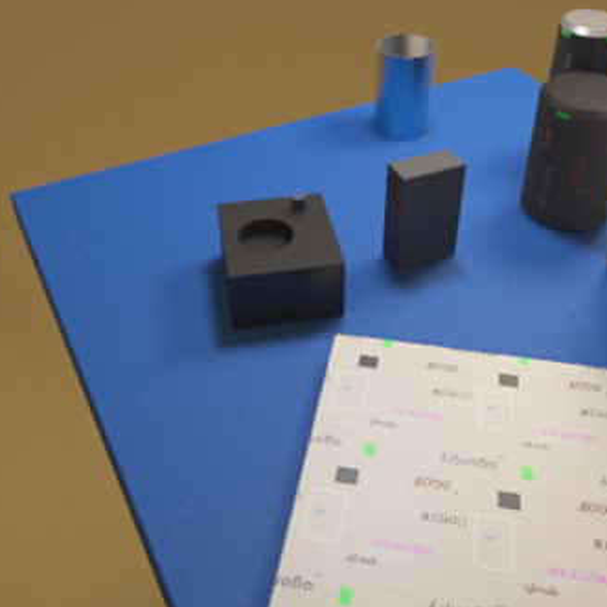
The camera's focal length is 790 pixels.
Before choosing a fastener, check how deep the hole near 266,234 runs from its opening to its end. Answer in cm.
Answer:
1.4 cm
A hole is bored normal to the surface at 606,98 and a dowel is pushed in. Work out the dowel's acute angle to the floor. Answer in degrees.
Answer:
90°
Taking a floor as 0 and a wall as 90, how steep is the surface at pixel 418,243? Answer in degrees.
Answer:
90°
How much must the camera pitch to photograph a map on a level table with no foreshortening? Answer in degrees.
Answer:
48°
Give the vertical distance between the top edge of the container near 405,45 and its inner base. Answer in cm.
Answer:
8.3 cm
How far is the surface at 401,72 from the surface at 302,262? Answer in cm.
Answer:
26.0 cm
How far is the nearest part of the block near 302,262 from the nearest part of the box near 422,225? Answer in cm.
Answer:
4.4 cm
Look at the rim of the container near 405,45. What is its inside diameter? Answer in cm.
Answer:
5.1 cm
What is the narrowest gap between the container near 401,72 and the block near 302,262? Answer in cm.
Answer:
17.5 cm
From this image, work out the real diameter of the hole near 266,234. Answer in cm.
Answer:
4.0 cm
